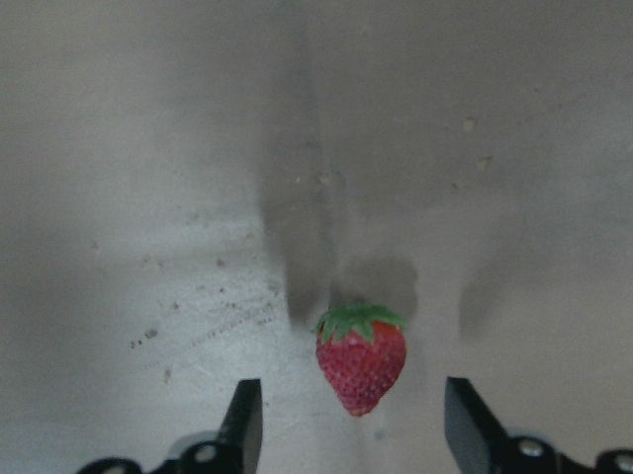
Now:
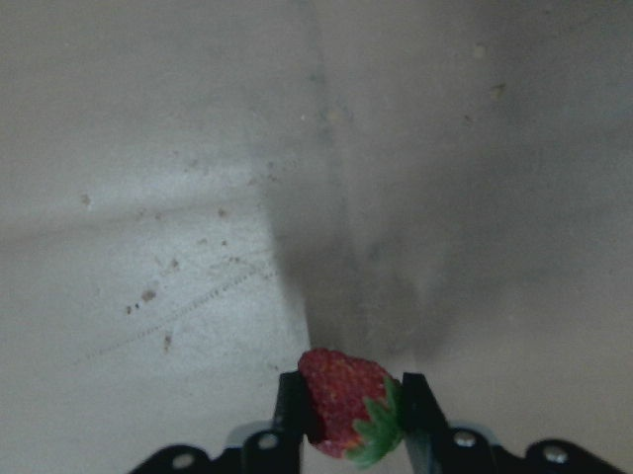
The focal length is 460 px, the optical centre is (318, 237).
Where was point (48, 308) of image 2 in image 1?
[58, 341]
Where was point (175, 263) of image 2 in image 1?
[176, 306]
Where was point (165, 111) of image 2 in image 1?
[169, 168]
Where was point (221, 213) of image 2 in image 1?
[219, 263]
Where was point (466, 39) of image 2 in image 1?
[456, 112]
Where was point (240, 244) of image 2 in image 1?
[237, 291]
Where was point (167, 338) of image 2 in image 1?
[167, 372]
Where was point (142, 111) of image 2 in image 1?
[148, 167]
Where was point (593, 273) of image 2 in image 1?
[571, 332]
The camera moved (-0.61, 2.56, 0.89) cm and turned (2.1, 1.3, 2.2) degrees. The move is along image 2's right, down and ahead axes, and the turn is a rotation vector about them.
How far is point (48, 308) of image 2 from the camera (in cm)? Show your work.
Match in image 1: (58, 341)
Lens distortion: small
With the camera's turn undone = (58, 341) rotated by (-2.1, -1.3, -2.2) degrees = (46, 371)
Shift in y = 371 − 308 = 63 px
Pixels from centre = 371 − 237 = 134 px
Depth = (focal length × move down − pixels from centre × move ahead) ÷ shift = (460 × 2.56 − 134 × 0.89) ÷ 63 = (1177.6 − 119.26) ÷ 63 = 1058.34 ÷ 63 = 16.8 cm
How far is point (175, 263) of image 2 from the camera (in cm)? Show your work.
Match in image 1: (176, 306)
Lens distortion: small
With the camera's turn undone = (176, 306) rotated by (-2.1, -1.3, -2.2) degrees = (167, 330)
Shift in y = 330 − 263 = 67 px
Pixels from centre = 330 − 237 = 93 px
Depth = (focal length × move down − pixels from centre × move ahead) ÷ shift = (460 × 2.56 − 93 × 0.89) ÷ 67 = (1177.6 − 82.77) ÷ 67 = 1094.83 ÷ 67 = 16.3 cm
